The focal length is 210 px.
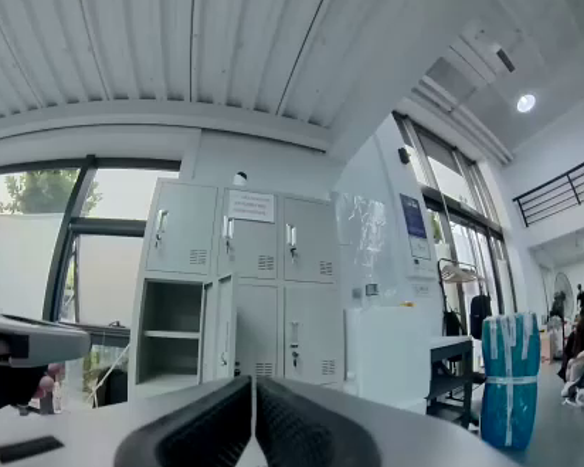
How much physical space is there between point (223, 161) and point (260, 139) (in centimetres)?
42.4

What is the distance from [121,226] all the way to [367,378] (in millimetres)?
1850

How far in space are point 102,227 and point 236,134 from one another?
1.326 m

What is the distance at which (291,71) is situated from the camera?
4.811 ft

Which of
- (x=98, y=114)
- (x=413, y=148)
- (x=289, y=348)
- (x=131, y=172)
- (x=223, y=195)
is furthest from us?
(x=413, y=148)

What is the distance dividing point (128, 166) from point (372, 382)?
2.374 metres

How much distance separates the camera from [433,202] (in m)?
2.940

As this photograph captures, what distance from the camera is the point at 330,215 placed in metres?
1.138

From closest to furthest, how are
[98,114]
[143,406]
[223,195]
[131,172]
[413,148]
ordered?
[143,406], [223,195], [98,114], [131,172], [413,148]

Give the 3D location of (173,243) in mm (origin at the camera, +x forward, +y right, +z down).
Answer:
(789, -479, 30)

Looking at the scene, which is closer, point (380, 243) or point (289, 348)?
point (289, 348)

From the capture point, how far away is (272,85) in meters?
1.569

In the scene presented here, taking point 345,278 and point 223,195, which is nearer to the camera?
point 223,195

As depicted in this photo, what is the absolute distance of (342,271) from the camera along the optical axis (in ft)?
3.582

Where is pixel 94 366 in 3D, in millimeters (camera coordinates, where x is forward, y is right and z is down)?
(999, -1481, 971)

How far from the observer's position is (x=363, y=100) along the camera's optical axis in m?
1.513

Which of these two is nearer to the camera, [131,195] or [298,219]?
[298,219]

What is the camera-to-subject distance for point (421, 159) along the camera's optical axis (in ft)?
11.164

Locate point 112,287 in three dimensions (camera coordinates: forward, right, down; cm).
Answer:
(125.5, -136.3, 37.4)

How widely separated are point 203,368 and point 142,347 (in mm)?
265

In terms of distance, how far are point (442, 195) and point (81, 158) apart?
455.2 cm

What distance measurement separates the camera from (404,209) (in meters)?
2.138

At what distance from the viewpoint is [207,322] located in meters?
0.718
